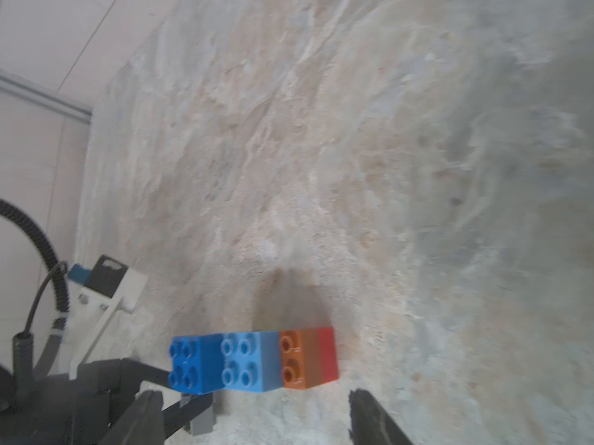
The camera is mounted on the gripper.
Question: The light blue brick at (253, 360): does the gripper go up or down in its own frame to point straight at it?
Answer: down

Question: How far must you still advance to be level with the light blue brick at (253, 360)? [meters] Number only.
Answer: 0.073

